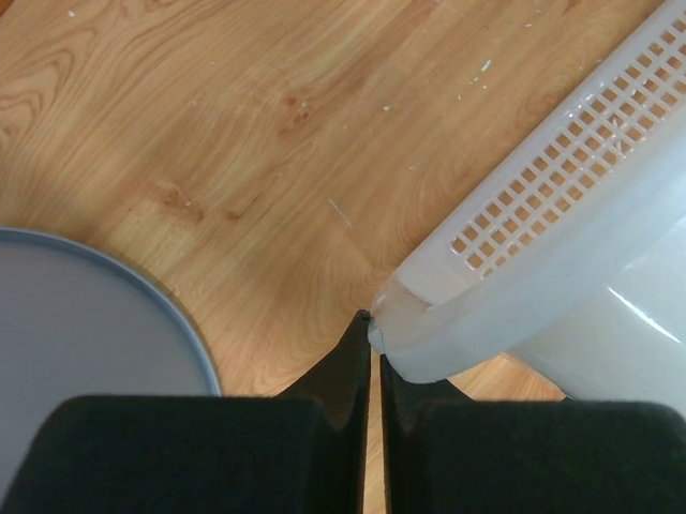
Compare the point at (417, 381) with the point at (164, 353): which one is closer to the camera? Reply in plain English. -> The point at (417, 381).
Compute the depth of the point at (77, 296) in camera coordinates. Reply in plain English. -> I'd say 0.283 m.
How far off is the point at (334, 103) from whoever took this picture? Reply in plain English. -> I'd estimate 0.285 m.
